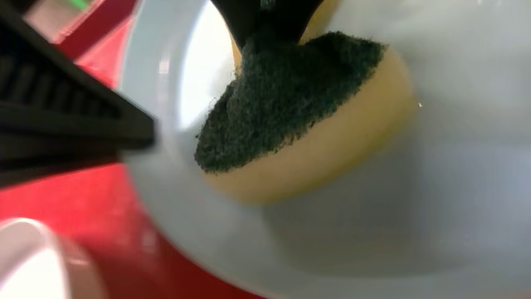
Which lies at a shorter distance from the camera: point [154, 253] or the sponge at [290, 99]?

the sponge at [290, 99]

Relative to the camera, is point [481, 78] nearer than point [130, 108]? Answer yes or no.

yes

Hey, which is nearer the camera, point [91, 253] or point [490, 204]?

point [490, 204]

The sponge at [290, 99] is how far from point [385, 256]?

~50mm

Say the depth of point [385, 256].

~72mm

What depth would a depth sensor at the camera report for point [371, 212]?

~78mm

